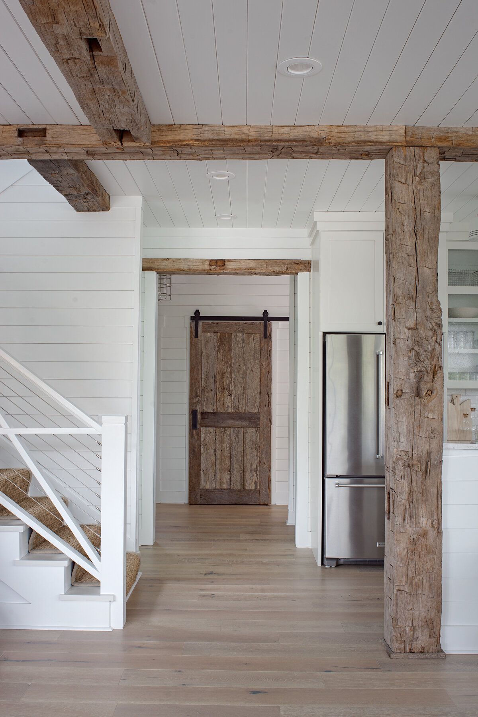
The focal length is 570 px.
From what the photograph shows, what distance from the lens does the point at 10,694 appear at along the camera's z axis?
2467 millimetres

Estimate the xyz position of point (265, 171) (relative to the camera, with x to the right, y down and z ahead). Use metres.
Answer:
(0.17, -1.18, 3.61)

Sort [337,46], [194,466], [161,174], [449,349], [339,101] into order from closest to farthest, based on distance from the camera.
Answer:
[337,46] < [339,101] < [161,174] < [449,349] < [194,466]

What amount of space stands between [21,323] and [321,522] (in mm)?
2721

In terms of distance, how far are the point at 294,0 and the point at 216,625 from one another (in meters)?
3.02

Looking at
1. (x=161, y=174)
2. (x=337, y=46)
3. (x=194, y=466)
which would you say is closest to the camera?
(x=337, y=46)

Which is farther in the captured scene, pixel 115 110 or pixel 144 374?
pixel 144 374

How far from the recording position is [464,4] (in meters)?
2.03

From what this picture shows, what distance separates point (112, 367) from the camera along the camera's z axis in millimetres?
4277

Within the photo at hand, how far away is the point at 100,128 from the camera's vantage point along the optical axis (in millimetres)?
2650

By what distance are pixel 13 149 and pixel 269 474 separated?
15.0 ft

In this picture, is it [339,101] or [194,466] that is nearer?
[339,101]

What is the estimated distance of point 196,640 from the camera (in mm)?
3014

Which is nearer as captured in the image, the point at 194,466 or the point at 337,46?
the point at 337,46

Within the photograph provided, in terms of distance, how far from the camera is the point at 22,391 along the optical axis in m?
4.22

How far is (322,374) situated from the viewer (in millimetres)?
4426

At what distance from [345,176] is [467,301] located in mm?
1782

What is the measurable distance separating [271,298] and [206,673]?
4.52 m

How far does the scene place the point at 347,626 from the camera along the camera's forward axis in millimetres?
3215

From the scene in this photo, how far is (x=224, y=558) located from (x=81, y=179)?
2.94 meters

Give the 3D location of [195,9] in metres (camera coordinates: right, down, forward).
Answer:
(-0.16, -1.26, 2.06)

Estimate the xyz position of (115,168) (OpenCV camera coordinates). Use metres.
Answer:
(-0.79, -1.22, 3.67)

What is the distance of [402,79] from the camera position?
253 centimetres
